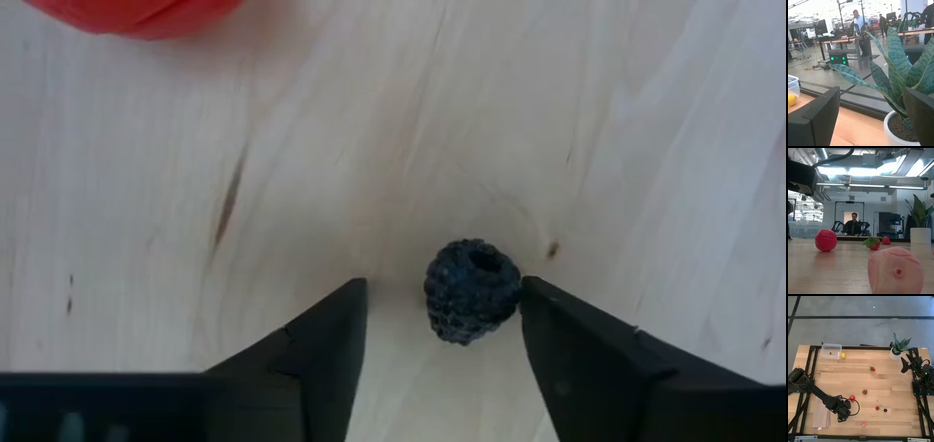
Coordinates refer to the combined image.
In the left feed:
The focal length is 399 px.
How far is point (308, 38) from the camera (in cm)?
10.2
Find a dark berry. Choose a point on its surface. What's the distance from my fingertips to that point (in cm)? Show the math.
Where the fingertips would meet: pixel (433, 294), depth ≈ 11.0 cm
Dark berry: pixel (470, 289), depth ≈ 9.7 cm
Forward = object depth − fingertip depth = 9.7 − 11.0 = -1.3 cm
Right of the fingertips ≈ 0.8 cm
Down from the fingertips ≈ -0.3 cm
Distance = √(forward² + right² + down²) = √((-1.3)² + 0.8² + (-0.3)²) = 1.6 cm
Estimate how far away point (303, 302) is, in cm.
11.3
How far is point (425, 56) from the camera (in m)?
0.104
